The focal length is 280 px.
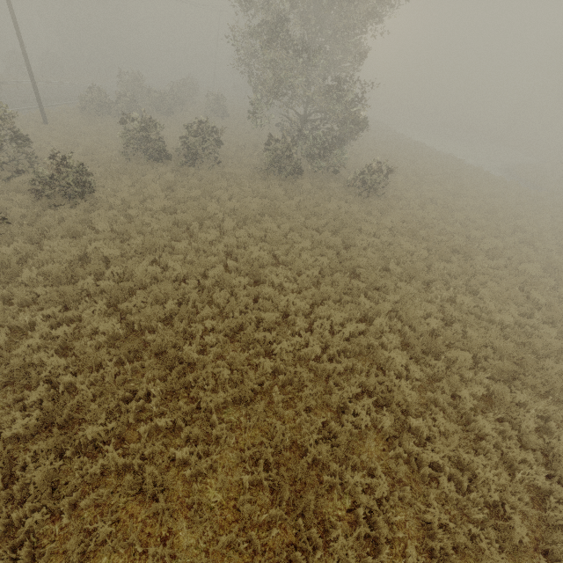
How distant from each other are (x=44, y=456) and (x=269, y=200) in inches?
499

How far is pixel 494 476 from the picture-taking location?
5.46 metres

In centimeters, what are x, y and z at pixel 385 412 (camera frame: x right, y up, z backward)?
(236, -295, -637)

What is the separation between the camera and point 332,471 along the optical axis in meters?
5.49

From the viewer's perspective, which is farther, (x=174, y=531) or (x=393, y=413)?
(x=393, y=413)

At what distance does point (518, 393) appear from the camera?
289 inches

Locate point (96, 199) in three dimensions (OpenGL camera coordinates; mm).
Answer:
(-8896, 3951, -13523)

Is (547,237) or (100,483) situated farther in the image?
(547,237)

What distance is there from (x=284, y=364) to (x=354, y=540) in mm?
3611

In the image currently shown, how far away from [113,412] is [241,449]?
9.48 feet

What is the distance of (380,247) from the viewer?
1285 centimetres

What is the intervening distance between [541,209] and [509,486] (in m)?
22.8

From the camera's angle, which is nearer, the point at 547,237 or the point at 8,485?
the point at 8,485

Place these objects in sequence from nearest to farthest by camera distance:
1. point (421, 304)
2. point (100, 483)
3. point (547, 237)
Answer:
point (100, 483) < point (421, 304) < point (547, 237)

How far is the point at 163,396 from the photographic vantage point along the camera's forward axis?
6.38 m

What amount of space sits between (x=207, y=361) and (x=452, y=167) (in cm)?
3162

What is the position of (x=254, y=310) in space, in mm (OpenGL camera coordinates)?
(-828, -909, -8688)

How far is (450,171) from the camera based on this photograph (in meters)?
25.3

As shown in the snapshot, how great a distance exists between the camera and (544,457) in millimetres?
6500

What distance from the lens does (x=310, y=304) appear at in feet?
31.4

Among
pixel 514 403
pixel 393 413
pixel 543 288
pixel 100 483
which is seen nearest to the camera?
pixel 100 483
